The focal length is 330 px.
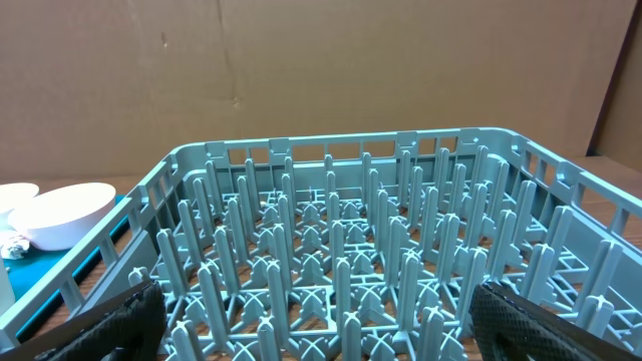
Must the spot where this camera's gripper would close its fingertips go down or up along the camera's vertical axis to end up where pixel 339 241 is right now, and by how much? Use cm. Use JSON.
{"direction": "down", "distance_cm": 2.2}

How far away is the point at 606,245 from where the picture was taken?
25.1 centimetres

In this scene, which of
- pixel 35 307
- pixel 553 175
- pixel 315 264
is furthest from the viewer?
pixel 553 175

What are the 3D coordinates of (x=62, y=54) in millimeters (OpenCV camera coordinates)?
(-434, -211, 547)

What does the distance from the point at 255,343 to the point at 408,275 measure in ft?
0.435

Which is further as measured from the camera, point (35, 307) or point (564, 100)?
point (564, 100)

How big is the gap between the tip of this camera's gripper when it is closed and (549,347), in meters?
0.056

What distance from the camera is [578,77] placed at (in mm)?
570

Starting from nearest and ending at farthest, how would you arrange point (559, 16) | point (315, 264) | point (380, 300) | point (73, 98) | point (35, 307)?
point (35, 307)
point (380, 300)
point (315, 264)
point (559, 16)
point (73, 98)

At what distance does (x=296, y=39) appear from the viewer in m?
0.536

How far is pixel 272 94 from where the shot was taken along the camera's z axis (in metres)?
0.575

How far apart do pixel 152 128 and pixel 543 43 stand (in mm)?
704

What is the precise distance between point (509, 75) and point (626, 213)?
34.7cm

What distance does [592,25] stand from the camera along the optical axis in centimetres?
53.4

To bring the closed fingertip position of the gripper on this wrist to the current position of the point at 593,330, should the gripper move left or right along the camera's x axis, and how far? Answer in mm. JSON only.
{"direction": "right", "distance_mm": 176}

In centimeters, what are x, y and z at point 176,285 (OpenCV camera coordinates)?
(-13.9, 10.4, 31.6)

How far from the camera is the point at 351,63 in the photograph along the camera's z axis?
553 mm

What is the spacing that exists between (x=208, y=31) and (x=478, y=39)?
0.449 m

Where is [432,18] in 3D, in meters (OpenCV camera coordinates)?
(0.186, -0.261, 0.526)

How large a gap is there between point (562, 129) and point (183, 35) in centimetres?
70.4

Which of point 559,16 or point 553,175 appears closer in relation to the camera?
point 553,175

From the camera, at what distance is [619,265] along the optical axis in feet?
0.978

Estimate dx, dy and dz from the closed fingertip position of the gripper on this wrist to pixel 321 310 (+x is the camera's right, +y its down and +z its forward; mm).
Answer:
(3, 85, 202)

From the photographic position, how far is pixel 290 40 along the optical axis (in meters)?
0.536

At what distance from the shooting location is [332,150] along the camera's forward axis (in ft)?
1.861

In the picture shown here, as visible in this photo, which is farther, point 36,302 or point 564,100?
point 564,100

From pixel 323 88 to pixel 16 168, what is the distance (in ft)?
2.075
